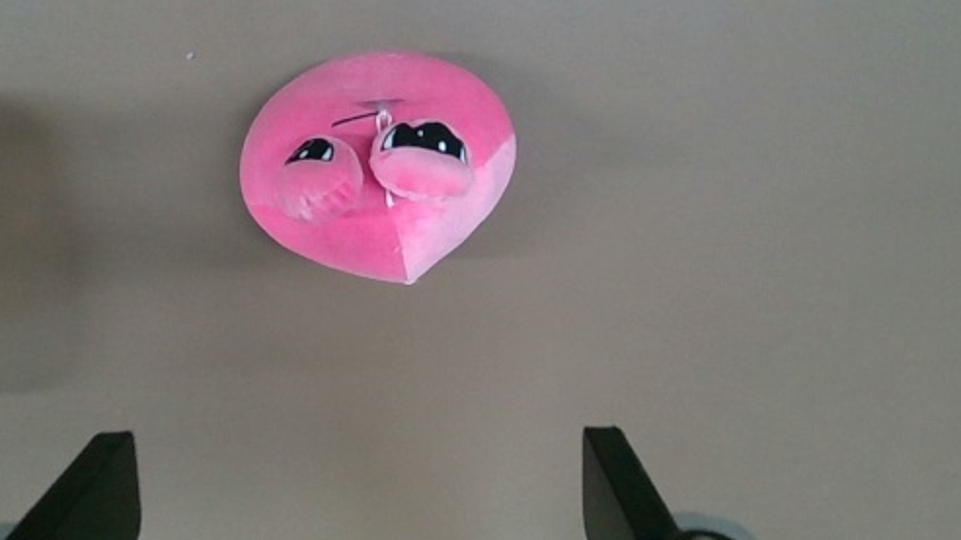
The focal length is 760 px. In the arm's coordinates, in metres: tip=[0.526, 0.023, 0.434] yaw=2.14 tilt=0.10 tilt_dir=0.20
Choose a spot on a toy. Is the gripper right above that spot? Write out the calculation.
Toy: at (379, 156)
Where the gripper would land: (403, 182)
Offset right in the image ≈ -0.014 m
Offset up in the image ≈ 0.013 m
Image right, in the arm's axes = (cos(yaw), sin(yaw)) = (cos(2.14), sin(2.14)) = (-0.539, 0.842)
Image up, in the arm's axes = (-sin(yaw), cos(yaw)) = (-0.842, -0.539)
Move = offset right × image right + offset up × image up = -0.014 × (-0.539, 0.842) + 0.013 × (-0.842, -0.539) = (-0.003, -0.019) m
Goal = tip + move = (0.526, 0.023) + (-0.003, -0.019) = (0.523, 0.004) m
Length of the move = √((-0.003)² + (-0.019)²) = 0.019 m
Lined up (within 0.02 m)? 0.019 < 0.02, so yes
